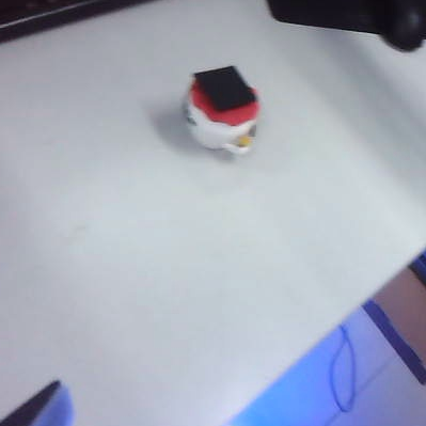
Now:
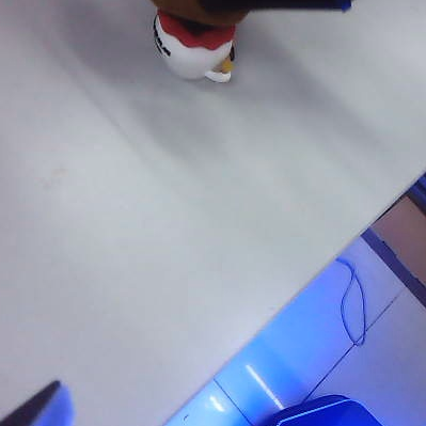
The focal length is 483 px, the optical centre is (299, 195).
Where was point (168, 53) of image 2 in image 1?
[194, 124]
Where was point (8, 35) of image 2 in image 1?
[47, 94]
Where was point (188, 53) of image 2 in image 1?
[212, 126]
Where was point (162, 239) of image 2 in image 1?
[169, 300]
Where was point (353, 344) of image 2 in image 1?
[340, 410]
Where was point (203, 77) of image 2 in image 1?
[223, 148]
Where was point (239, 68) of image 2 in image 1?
[256, 139]
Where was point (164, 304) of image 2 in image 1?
[165, 366]
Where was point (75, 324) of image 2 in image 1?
[77, 378]
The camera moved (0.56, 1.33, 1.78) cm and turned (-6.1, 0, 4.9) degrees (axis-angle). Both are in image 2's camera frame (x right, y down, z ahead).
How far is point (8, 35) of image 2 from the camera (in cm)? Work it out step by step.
Same point in image 1: (47, 94)
Lens distortion: small
Without the rotation = (47, 94) rotated by (6.1, 0, -4.9) degrees = (30, 62)
Shift in y = 62 - 35 = 27 px
Pixels from centre = 62 - 195 = -133 px
Depth = (focal length * move down - pixels from centre * move ahead) / shift = (483 * 1.33 - (-133) * 1.78) / 27 = (642.39 - (-236.74)) / 27 = 879.13 / 27 = 32.6 cm
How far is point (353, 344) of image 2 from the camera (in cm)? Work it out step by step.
Same point in image 1: (340, 410)
Lens distortion: small
Without the rotation = (340, 410) rotated by (6.1, 0, -4.9) degrees = (354, 347)
Shift in y = 347 - 344 = 3 px, too small to triangulate
Depth ≈ 115.3 cm
